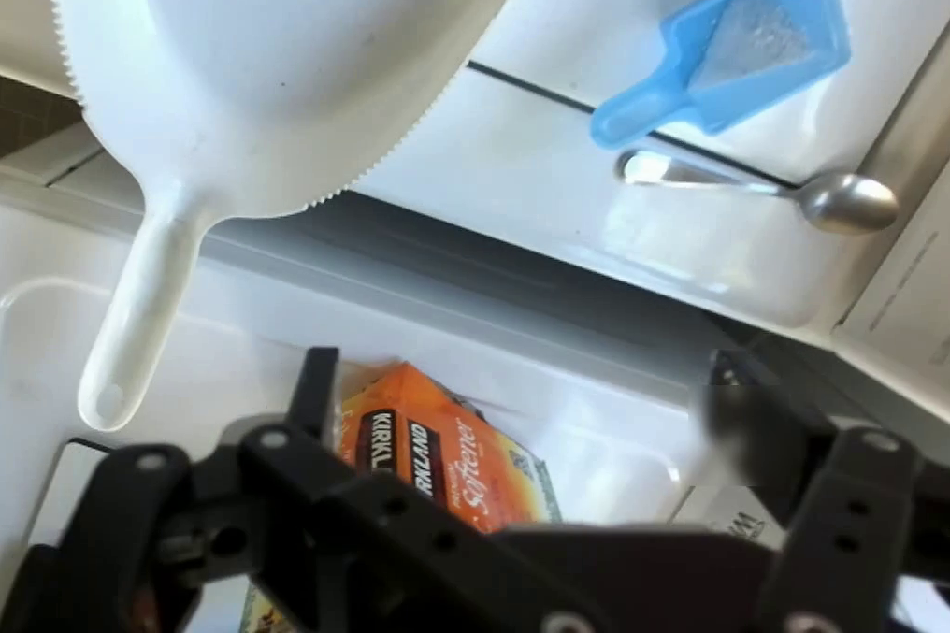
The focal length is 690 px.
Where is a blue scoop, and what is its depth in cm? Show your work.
Pixel: (758, 37)
Endpoints: (689, 5), (745, 117)
Size in the image = sqrt((745 - 689)**2 + (117 - 5)**2) = 125 px
Physical size ~ 6.4 cm
Depth = focal length * physical size / size in the image = 690 * 6.4 / 125 = 35.3 cm
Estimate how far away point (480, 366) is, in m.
0.44
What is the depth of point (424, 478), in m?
0.34
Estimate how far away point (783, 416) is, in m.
0.13
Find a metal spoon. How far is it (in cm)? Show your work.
Pixel: (846, 201)
Endpoints: (620, 178), (898, 209)
Size in the image = sqrt((898 - 620)**2 + (209 - 178)**2) = 280 px
Physical size ~ 16.0 cm
Depth = focal length * physical size / size in the image = 690 * 16.0 / 280 = 39.4 cm
